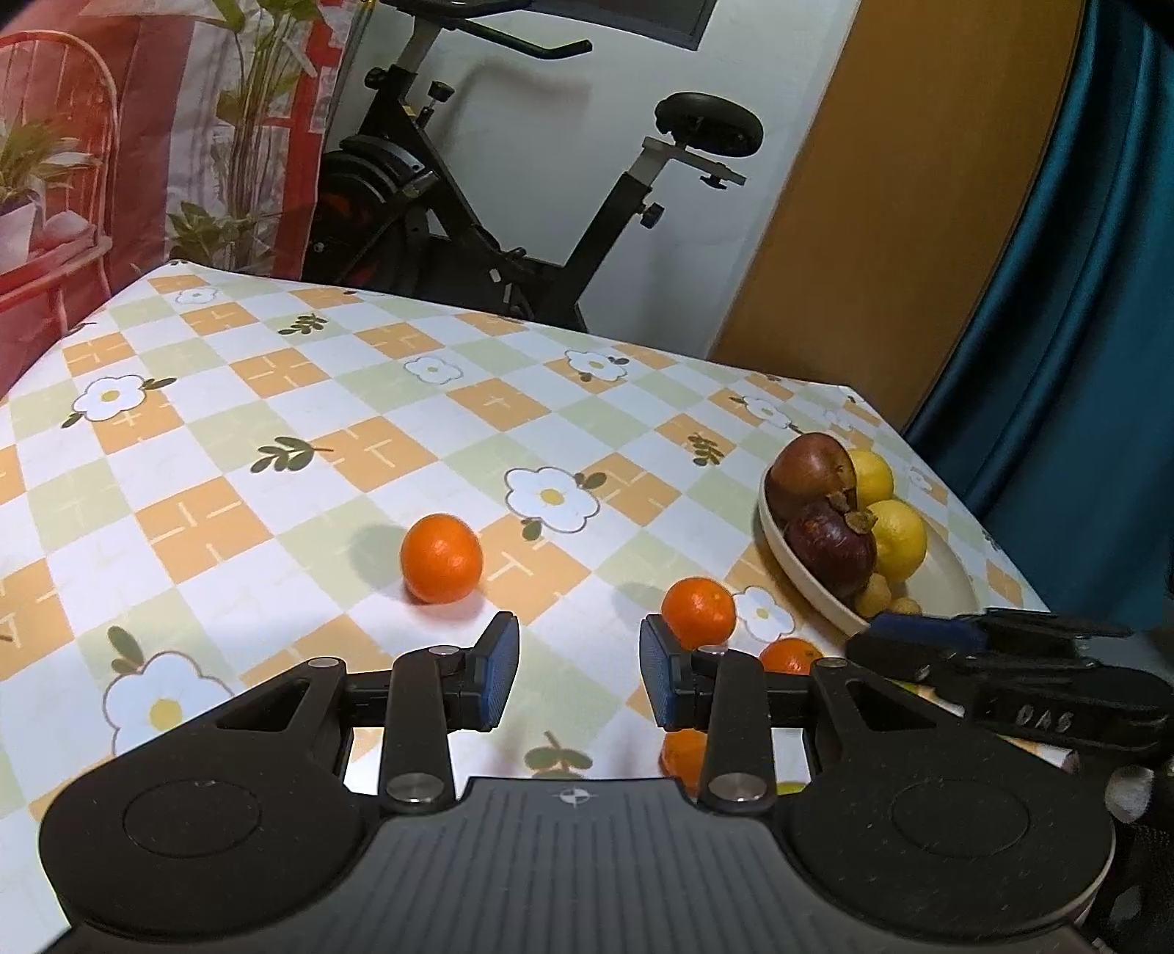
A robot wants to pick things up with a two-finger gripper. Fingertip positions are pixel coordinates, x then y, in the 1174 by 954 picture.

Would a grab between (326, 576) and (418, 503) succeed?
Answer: No

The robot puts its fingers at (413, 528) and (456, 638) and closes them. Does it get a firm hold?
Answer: Yes

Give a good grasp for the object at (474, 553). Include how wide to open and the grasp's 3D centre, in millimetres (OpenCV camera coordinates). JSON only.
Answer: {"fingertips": [[377, 566], [501, 591]], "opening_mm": 57, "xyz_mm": [-60, 37, 235]}

